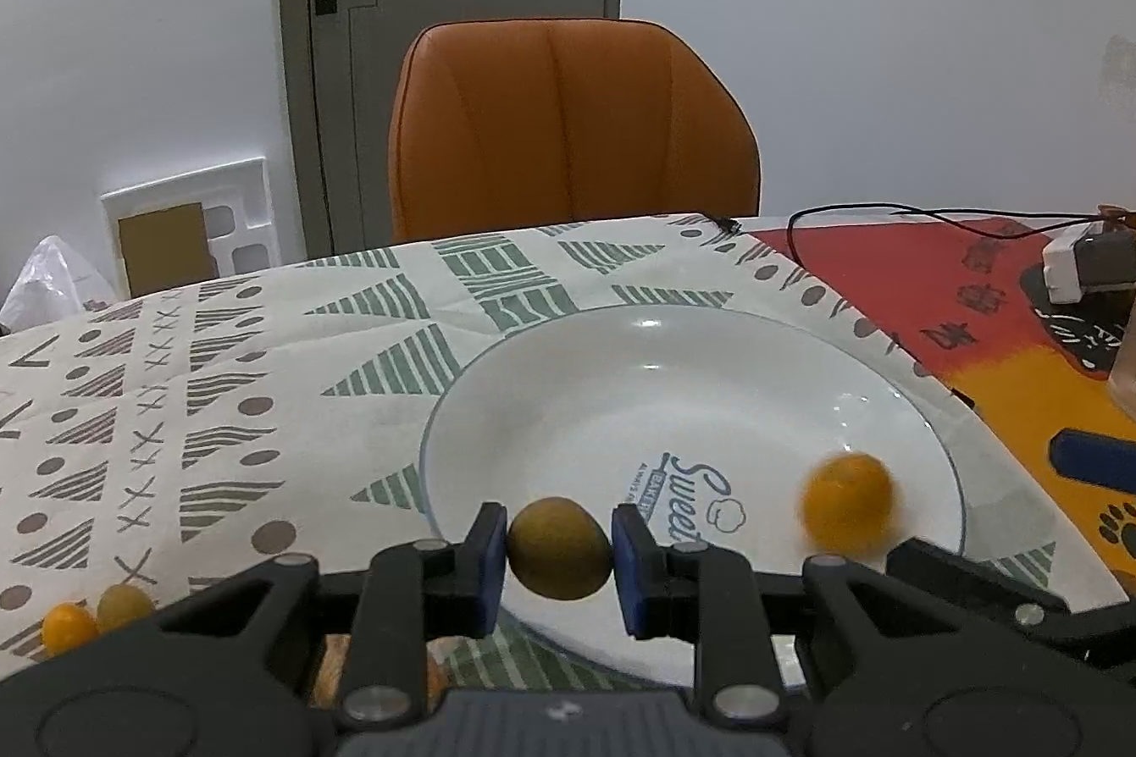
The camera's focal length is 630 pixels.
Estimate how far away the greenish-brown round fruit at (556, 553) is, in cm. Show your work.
True size ≈ 2.1 cm
Endpoints: (524, 586), (593, 517)
Size in the image = √((593 - 524)² + (586 - 517)²) = 98 px
Depth = focal length × true size / size in the image = 630 × 2.1 / 98 = 13.5 cm
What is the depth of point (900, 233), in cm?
54.5
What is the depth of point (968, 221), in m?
0.598
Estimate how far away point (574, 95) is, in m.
0.713
